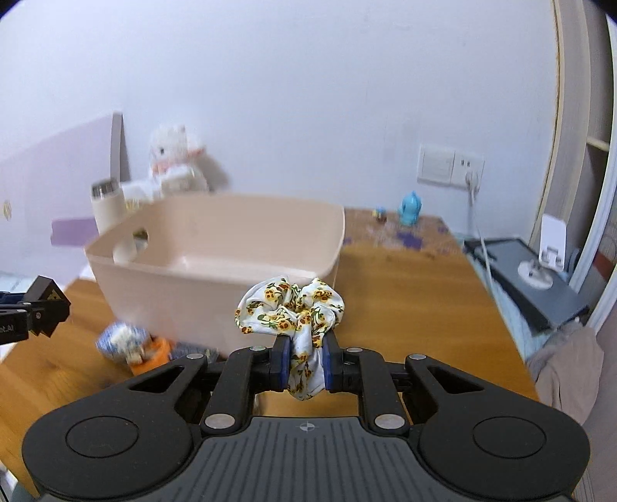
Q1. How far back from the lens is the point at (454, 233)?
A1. 68.1 cm.

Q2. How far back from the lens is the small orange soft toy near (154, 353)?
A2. 27.4 cm.

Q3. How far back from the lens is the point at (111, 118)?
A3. 57.5 cm.

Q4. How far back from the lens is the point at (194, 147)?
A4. 56.8 cm.

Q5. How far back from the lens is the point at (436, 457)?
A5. 4.3 cm.

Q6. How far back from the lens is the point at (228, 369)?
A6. 8.2 cm.

